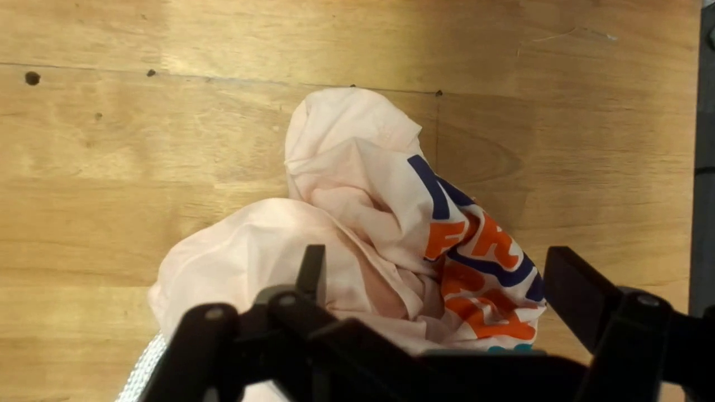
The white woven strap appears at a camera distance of 11.6 inches.
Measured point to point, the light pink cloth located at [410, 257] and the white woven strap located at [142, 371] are 8.3 inches apart.
